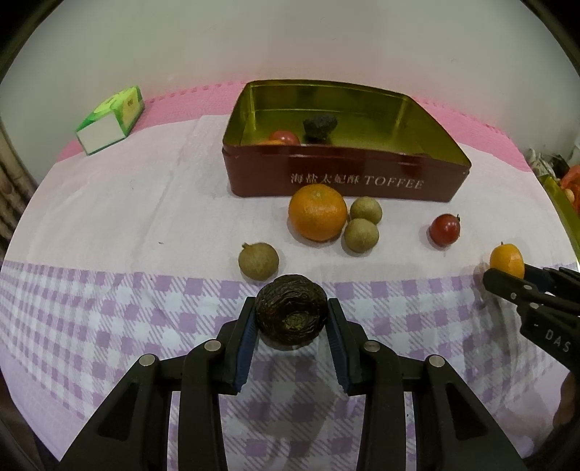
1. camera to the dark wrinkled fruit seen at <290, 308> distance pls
10.3cm
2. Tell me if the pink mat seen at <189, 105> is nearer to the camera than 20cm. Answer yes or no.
No
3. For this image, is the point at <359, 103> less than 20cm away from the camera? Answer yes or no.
No
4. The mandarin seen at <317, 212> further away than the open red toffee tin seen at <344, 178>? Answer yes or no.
No
